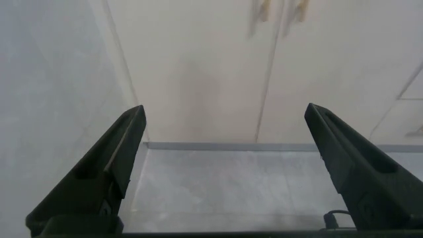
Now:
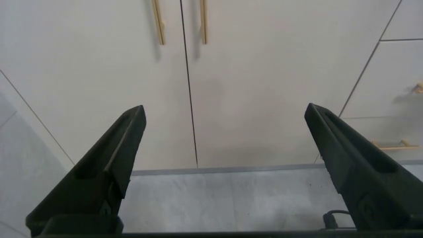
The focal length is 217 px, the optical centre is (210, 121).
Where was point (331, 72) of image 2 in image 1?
[396, 50]
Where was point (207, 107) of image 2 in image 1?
[281, 80]
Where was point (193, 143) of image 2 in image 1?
[259, 115]
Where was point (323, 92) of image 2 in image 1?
[385, 70]
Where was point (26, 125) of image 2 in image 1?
[121, 92]
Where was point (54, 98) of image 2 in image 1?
[152, 67]
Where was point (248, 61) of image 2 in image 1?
[327, 38]
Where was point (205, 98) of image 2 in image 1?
[282, 71]
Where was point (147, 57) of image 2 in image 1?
[244, 32]
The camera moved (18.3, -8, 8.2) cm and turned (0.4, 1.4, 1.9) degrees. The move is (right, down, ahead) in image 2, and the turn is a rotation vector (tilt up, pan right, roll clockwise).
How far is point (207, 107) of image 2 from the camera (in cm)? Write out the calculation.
Match in image 1: (281, 80)
Lens distortion: small
Without the rotation = (281, 80) rotated by (-0.4, -1.4, -1.9) degrees = (274, 80)
Parallax in x = 274 − 207 = 67 px
Pixels from centre = 274 − 210 = 64 px
Depth = (focal length × move right − pixels from centre × move ahead) / parallax = (217 × 18.3 − 64 × 8.2) / 67 = (3971.1 − 524.8) / 67 = 3446.3 / 67 = 51.4 cm
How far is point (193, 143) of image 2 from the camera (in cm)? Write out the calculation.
Match in image 1: (259, 115)
Lens distortion: small
Without the rotation = (259, 115) rotated by (-0.4, -1.4, -1.9) degrees = (253, 115)
Parallax in x = 253 − 193 = 60 px
Pixels from centre = 253 − 210 = 43 px
Depth = (focal length × move right − pixels from centre × move ahead) / parallax = (217 × 18.3 − 43 × 8.2) / 60 = (3971.1 − 352.6) / 60 = 3618.5 / 60 = 60.3 cm
